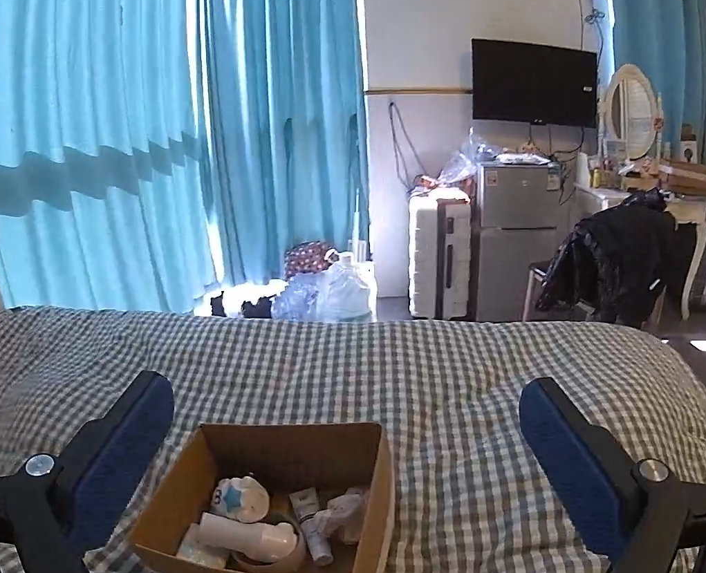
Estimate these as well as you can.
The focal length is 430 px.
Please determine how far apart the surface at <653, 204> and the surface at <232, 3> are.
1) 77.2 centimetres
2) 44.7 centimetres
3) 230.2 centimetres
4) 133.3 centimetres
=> 3
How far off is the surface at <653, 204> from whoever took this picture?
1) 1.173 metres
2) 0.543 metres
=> 1
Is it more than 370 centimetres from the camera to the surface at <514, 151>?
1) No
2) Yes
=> 1
